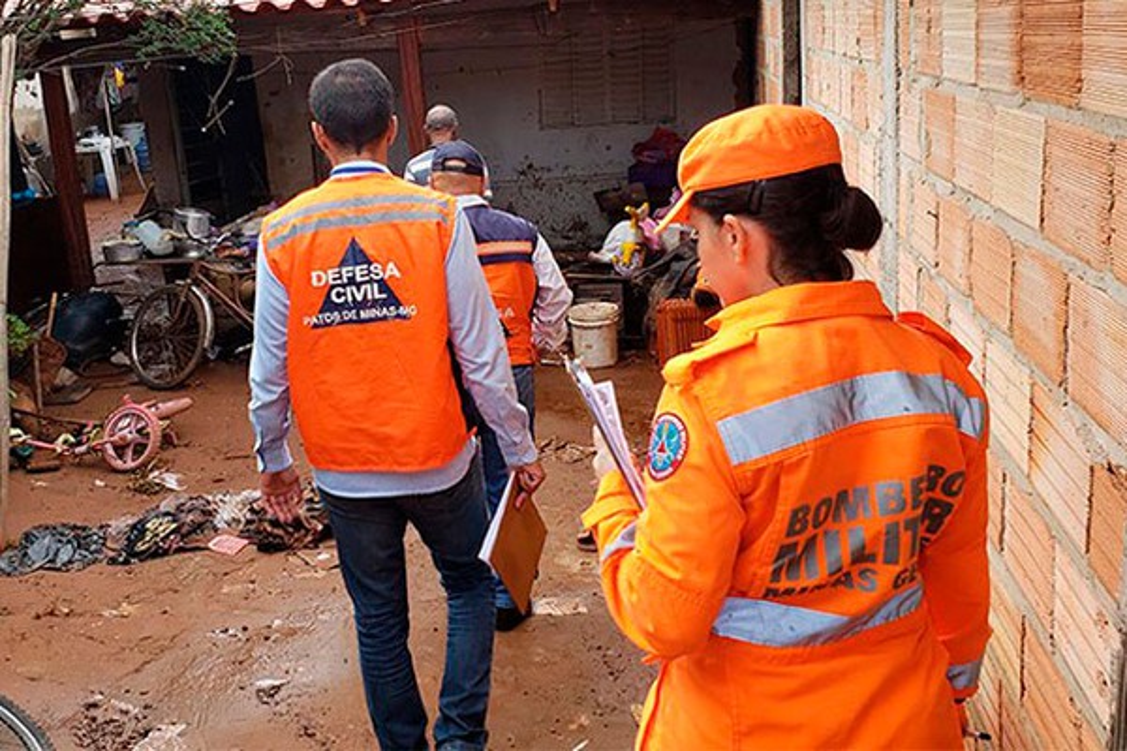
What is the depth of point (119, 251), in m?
9.672
